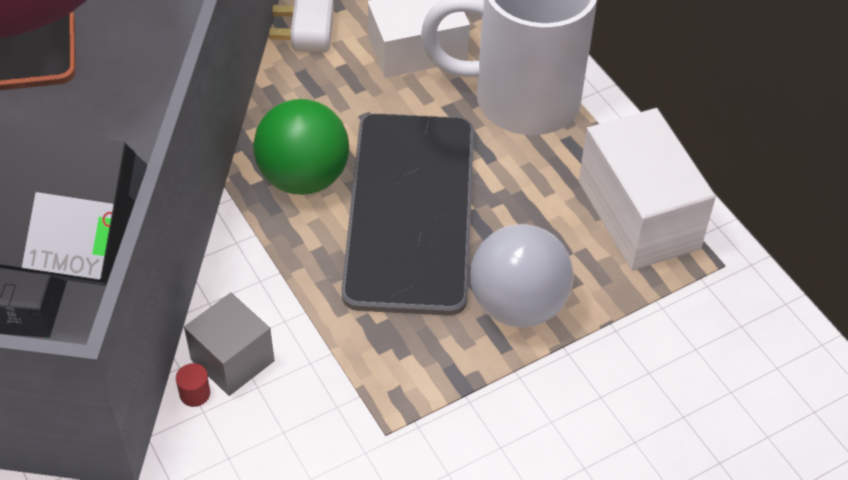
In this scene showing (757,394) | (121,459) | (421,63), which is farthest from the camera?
(421,63)

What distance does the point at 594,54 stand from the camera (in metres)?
1.563

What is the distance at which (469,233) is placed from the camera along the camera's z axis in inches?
31.66

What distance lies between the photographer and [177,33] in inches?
35.77

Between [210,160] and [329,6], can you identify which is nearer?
[210,160]

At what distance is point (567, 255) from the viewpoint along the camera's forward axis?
2.461 feet

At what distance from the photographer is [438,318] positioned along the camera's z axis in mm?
775

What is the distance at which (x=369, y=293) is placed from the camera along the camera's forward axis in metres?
0.775

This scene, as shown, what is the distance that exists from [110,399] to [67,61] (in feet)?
1.031

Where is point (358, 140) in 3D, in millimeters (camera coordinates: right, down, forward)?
(-40, -61, 847)

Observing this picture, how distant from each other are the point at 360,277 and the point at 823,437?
0.267 m

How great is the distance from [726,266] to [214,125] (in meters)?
0.308

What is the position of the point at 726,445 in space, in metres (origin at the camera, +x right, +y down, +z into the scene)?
(0.160, 0.109, 0.730)

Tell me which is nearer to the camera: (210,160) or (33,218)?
(33,218)

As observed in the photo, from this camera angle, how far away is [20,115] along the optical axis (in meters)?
0.861

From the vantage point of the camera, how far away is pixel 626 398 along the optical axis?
747 mm

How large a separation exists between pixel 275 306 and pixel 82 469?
0.473 ft
